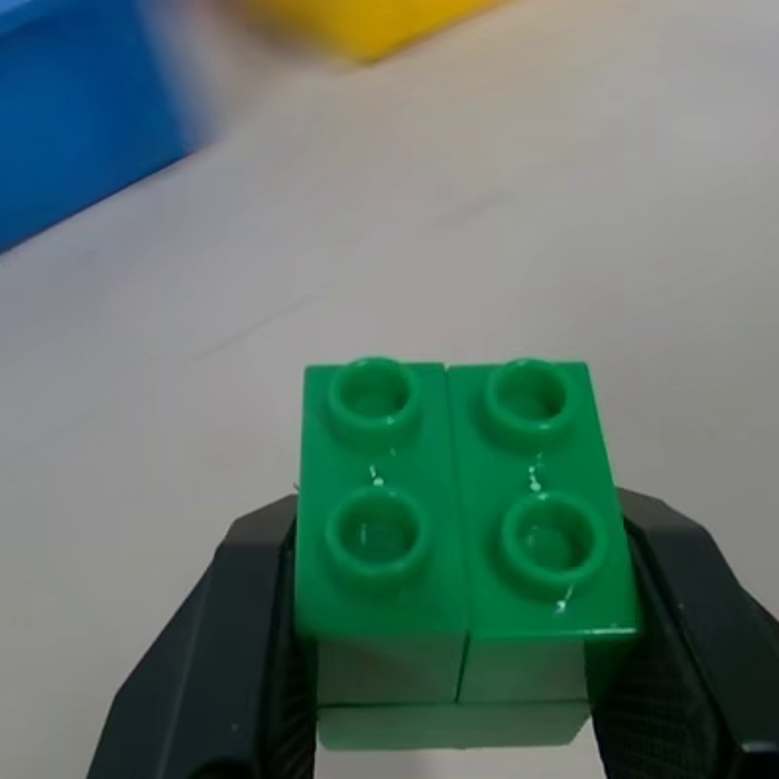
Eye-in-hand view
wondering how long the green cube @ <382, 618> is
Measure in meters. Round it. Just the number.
0.04
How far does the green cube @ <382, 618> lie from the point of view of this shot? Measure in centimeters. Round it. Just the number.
7
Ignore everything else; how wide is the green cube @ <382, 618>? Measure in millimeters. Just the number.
16
